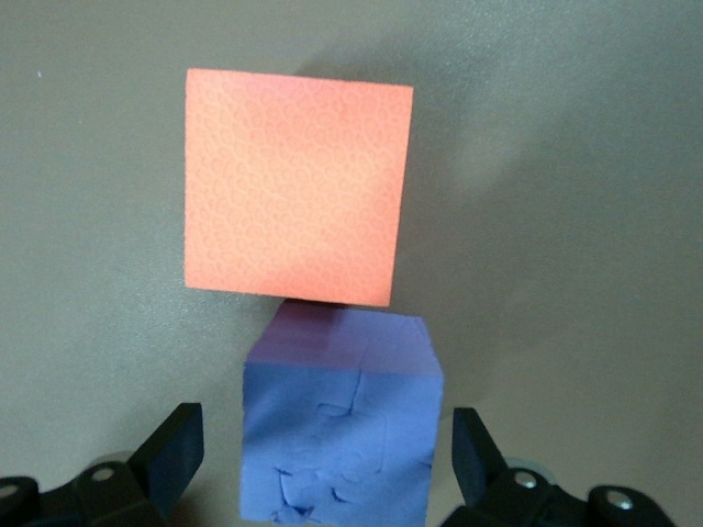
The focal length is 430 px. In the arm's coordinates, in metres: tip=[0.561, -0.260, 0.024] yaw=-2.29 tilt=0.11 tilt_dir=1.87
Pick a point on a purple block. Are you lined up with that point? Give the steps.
Purple block: pixel (339, 423)
Going straight down, the gripper lands at: (328, 429)
Gap right in the picture ≈ 0.007 m
Gap up in the picture ≈ 0.019 m
Picture right, in the arm's axes = (cos(yaw), sin(yaw)) = (cos(-2.29), sin(-2.29)) = (-0.659, -0.752)
Picture up, in the arm's axes = (-sin(yaw), cos(yaw)) = (0.752, -0.659)
Move = gap right × picture right + gap up × picture up = 0.007 × (-0.659, -0.752) + 0.019 × (0.752, -0.659) = (0.010, -0.018) m
Target = tip + move = (0.561, -0.260) + (0.010, -0.018) = (0.571, -0.278) m
Distance to move = √(0.010² + (-0.018)²) = 0.021 m
Lined up (within 0.02 m)? 0.021 ≥ 0.02, so no
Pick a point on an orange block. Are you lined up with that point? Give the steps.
Orange block: pixel (296, 183)
Going straight down, the gripper lands at: (328, 429)
Gap right in the picture ≈ -0.002 m
Gap up in the picture ≈ 0.092 m
Picture right, in the arm's axes = (cos(yaw), sin(yaw)) = (cos(-2.29), sin(-2.29)) = (-0.659, -0.752)
Picture up, in the arm's axes = (-sin(yaw), cos(yaw)) = (0.752, -0.659)
Move = gap right × picture right + gap up × picture up = -0.002 × (-0.659, -0.752) + 0.092 × (0.752, -0.659) = (0.071, -0.059) m
Target = tip + move = (0.561, -0.260) + (0.071, -0.059) = (0.632, -0.319) m
Distance to move = √(0.071² + (-0.059)²) = 0.092 m
Lined up (within 0.02 m)? 0.092 ≥ 0.02, so no
